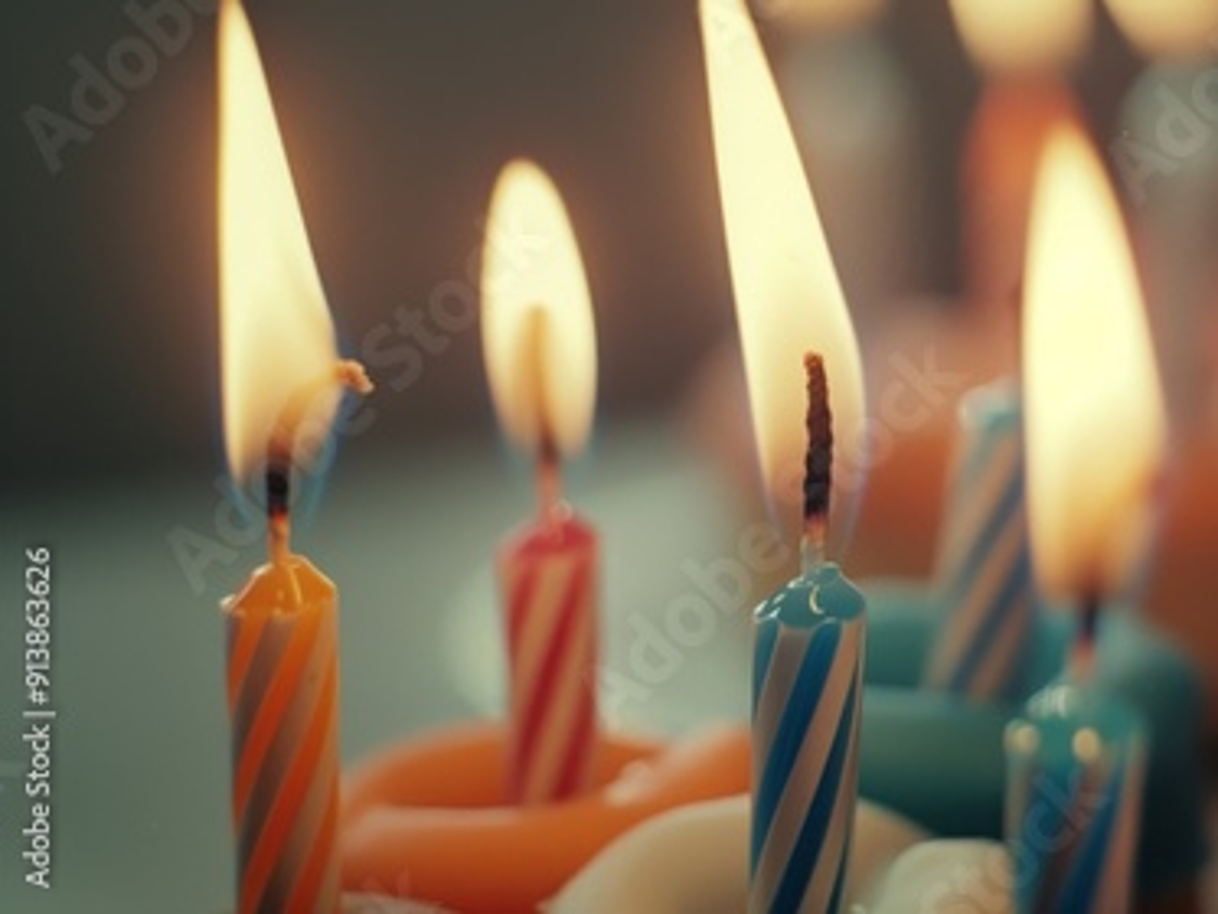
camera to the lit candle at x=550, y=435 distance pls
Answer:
17.3 cm
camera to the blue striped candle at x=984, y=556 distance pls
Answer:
18.1 cm
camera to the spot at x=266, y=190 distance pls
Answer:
15.8 cm
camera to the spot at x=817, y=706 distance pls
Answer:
13.7 cm
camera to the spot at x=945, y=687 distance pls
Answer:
18.0 cm
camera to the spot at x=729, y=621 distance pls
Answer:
21.7 cm
